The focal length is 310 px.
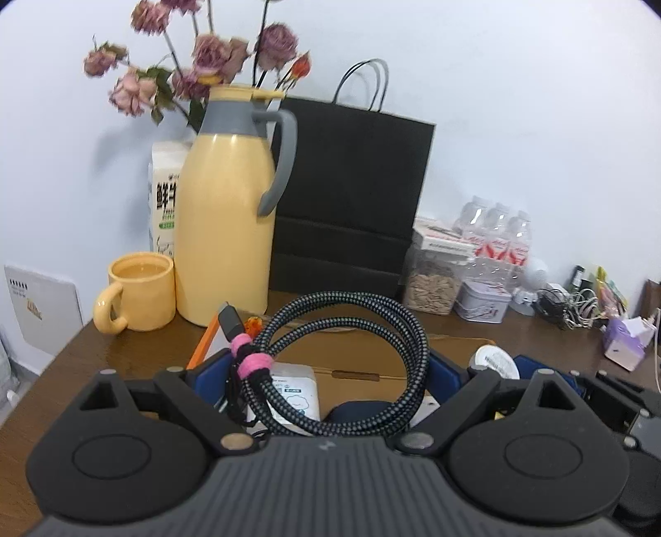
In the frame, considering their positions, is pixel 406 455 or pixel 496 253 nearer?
pixel 406 455

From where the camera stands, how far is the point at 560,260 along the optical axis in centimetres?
65.7

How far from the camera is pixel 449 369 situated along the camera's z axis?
0.112 m

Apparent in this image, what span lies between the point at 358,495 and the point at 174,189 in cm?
47.0

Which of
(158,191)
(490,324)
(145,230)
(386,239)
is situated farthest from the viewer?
(145,230)

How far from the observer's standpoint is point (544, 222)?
615 mm

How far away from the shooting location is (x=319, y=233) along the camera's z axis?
1.668ft

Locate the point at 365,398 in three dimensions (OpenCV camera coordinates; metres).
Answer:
(0.042, 0.139, 0.329)

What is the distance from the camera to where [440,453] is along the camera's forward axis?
5.8 centimetres

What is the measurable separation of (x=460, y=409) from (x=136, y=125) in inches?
28.65

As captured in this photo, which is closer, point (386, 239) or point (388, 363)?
point (388, 363)

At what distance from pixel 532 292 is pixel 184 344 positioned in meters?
0.738

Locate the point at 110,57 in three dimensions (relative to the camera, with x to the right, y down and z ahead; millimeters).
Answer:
(-359, -360, 312)

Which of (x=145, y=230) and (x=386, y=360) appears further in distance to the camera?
(x=145, y=230)

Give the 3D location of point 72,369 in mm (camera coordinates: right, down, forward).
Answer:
(-300, 110, 256)

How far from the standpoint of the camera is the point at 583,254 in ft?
2.133

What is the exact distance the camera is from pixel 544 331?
21.98 inches

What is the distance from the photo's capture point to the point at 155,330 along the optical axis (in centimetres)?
36.5

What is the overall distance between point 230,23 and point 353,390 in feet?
2.232

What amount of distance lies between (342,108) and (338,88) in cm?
9.6

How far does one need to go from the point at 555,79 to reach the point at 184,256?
853mm

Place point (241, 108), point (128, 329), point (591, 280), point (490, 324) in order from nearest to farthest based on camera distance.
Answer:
point (241, 108)
point (128, 329)
point (490, 324)
point (591, 280)

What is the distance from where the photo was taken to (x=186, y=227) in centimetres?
35.3
